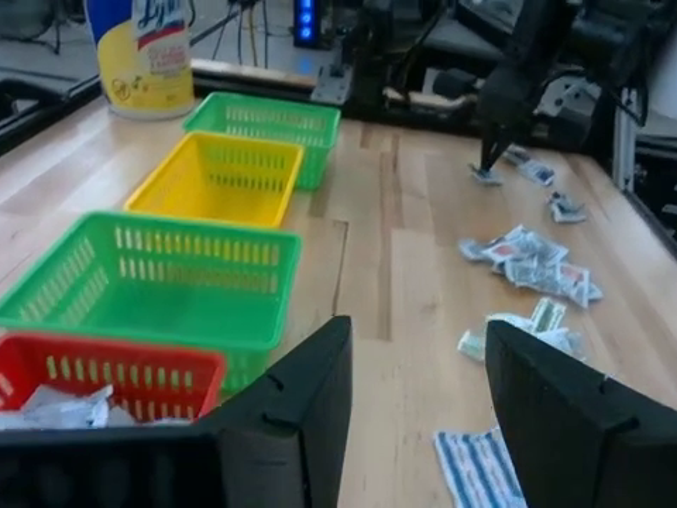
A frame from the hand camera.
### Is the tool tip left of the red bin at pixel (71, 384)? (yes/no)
no

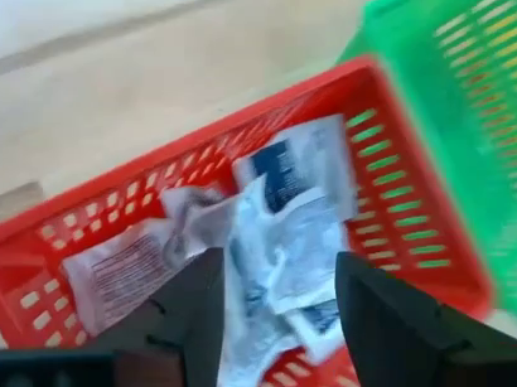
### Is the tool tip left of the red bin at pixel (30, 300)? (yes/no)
no

